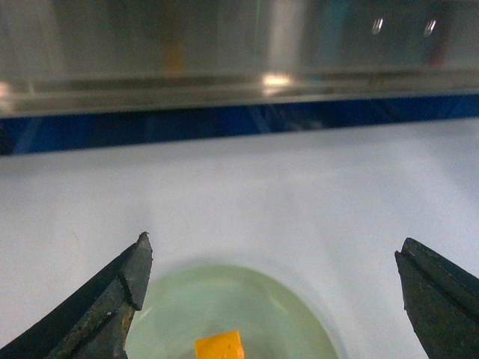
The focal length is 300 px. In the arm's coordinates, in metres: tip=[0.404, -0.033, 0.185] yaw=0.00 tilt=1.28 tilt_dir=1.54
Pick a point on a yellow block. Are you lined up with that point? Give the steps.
Yellow block: pixel (219, 346)
Spot straight below the gripper: (242, 350)
Error right in the picture ~ -0.014 m
Error up in the picture ~ 0.002 m
Picture right, in the arm's axes = (cos(yaw), sin(yaw)) = (cos(0.00), sin(0.00)) = (1.000, 0.000)
Picture up, in the arm's axes = (-sin(yaw), cos(yaw)) = (0.000, 1.000)
Move = error right * picture right + error up * picture up = -0.014 * (1.000, 0.000) + 0.002 * (0.000, 1.000) = (-0.014, 0.002) m
Target = tip + move = (0.404, -0.033) + (-0.014, 0.002) = (0.390, -0.031) m
Length of the move = sqrt((-0.014)**2 + 0.002**2) = 0.014 m
Lined up (within 0.02 m)? 0.014 < 0.02, so yes
